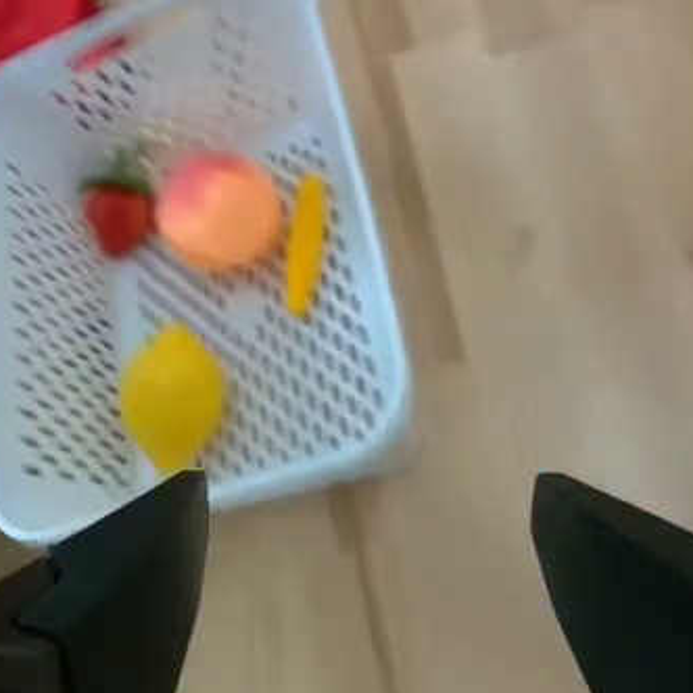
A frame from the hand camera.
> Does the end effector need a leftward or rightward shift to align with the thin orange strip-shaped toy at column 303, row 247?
Left, judging by the image.
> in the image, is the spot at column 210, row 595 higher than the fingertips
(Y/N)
N.
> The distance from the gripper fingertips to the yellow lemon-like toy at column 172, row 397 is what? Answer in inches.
roughly 6.9in
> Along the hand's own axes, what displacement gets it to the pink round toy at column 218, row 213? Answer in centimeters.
In gripper coordinates, the offset from the fingertips to the pink round toy at column 218, row 213 is 4.9cm left, 2.5cm up and 18.9cm forward.
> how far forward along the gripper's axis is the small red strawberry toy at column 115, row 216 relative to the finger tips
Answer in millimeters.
Around 230mm forward.
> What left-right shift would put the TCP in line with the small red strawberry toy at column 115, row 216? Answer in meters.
Roughly 0.103m left for the small red strawberry toy at column 115, row 216.
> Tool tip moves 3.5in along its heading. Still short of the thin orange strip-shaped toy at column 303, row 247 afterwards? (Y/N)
Y.
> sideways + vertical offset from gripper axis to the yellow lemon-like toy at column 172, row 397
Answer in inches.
The in-plane displacement from the gripper axis to the yellow lemon-like toy at column 172, row 397 amounts to 2.6in left and 1.7in down.
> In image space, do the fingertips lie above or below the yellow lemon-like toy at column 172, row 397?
The fingertips appear below the yellow lemon-like toy at column 172, row 397 in the frame.
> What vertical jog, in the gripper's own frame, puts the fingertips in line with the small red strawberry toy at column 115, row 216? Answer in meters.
The up/down offset of the small red strawberry toy at column 115, row 216 from the tool axis, in the gripper's frame, is 0.020m up.
